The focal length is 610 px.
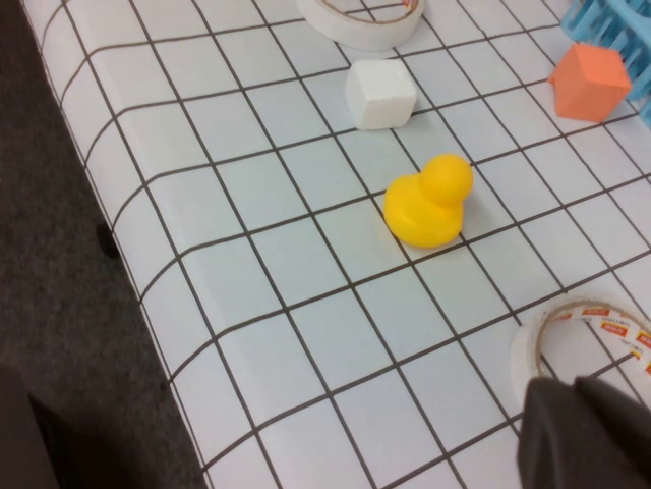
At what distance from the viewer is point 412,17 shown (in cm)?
46.6

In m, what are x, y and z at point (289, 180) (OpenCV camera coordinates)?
(-0.017, -0.043, 0.375)

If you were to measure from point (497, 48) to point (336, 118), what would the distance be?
0.170 metres

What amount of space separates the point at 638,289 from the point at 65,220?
2.971 feet

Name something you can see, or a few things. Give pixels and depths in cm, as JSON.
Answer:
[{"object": "tape roll", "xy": [585, 330], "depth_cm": 35.3}]

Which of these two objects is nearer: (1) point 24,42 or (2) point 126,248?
(2) point 126,248

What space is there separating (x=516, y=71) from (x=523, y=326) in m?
0.226

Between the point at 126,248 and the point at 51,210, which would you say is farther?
the point at 51,210

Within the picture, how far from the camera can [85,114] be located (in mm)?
388

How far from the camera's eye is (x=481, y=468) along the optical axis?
1.018ft

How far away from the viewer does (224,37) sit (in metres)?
0.424

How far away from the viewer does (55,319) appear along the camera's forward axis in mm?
953

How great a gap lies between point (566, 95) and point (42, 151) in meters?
0.927

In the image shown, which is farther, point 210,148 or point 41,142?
point 41,142

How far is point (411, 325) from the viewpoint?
343mm

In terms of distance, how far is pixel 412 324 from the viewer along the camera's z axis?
0.343 metres

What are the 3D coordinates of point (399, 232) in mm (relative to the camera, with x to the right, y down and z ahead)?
(48, -11, 364)

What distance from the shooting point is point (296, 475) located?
0.945 ft
